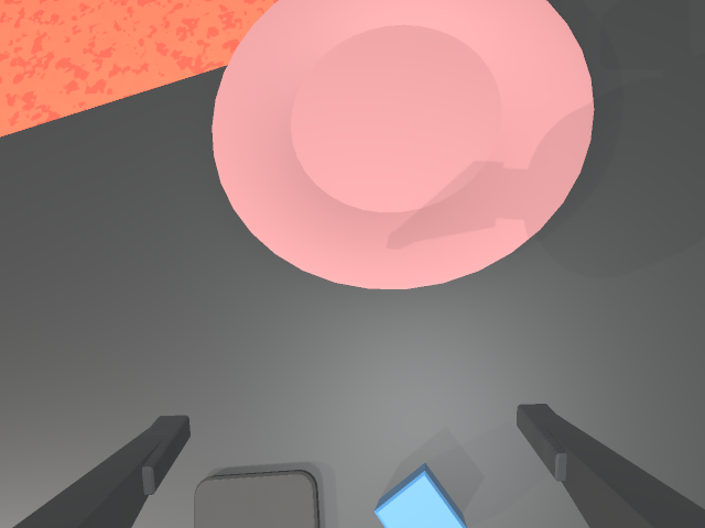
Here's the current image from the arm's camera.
checking depth order, the spot at x=170, y=176 or the spot at x=678, y=338 nearer the camera? Format: JSON
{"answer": "spot at x=678, y=338"}
distance from camera to the cube at x=419, y=504 (cm)? Format: JSON
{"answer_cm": 23.2}
What's the spatial distance between the plate at x=401, y=133 and the cube at x=419, y=504 (cm)? Format: JSON
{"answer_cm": 21.7}
